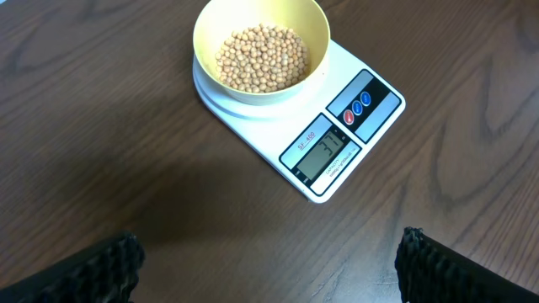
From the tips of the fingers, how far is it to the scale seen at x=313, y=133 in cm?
The distance separating the scale from the fingertips is 18.9 centimeters.
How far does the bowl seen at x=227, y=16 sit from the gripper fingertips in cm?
From the end effector fingertips to the bowl it is 24.1 centimeters.
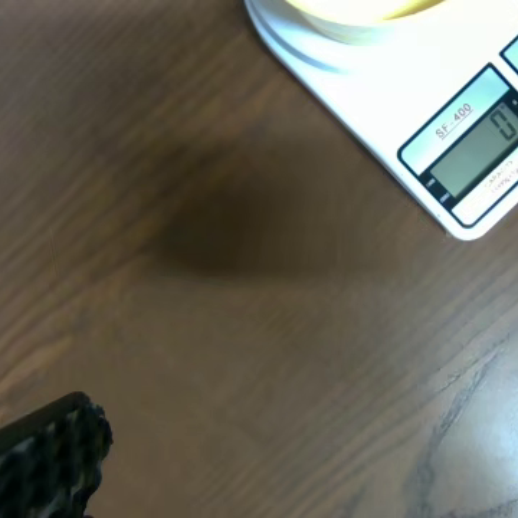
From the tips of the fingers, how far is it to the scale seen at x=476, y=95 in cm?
The distance separating the scale from the fingertips is 19.9 centimeters.
